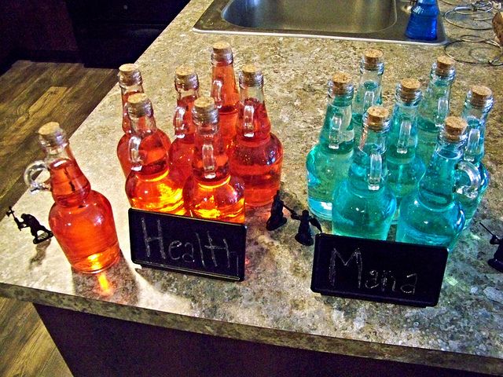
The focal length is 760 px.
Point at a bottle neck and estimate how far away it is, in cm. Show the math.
Position in the image: (441, 173)
Endpoints: (431, 206), (450, 141)
Apparent size = sqrt((450 - 431)^2 + (206 - 141)^2) = 68 px
True size ≈ 6.3 cm
Distance = focal length * true size / apparent size = 760 * 6.3 / 68 = 70.4 cm
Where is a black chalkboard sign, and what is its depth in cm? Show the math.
Position in the image: (377, 269)
Endpoints: (313, 263), (442, 277)
Apparent size = sqrt((442 - 313)^2 + (277 - 263)^2) = 130 px
True size ≈ 12.3 cm
Distance = focal length * true size / apparent size = 760 * 12.3 / 130 = 71.9 cm
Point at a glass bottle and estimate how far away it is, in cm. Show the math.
Position in the image: (75, 205)
Endpoints: (42, 126), (101, 269)
Apparent size = sqrt((101 - 42)^2 + (269 - 126)^2) = 155 px
True size ≈ 15.0 cm
Distance = focal length * true size / apparent size = 760 * 15.0 / 155 = 73.5 cm
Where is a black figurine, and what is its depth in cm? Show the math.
Position in the image: (32, 226)
Endpoints: (9, 210), (49, 238)
Apparent size = sqrt((49 - 9)^2 + (238 - 210)^2) = 49 px
True size ≈ 5.1 cm
Distance = focal length * true size / apparent size = 760 * 5.1 / 49 = 79.1 cm
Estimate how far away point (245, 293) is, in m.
0.758
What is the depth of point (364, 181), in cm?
72.5
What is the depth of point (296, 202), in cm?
86.3
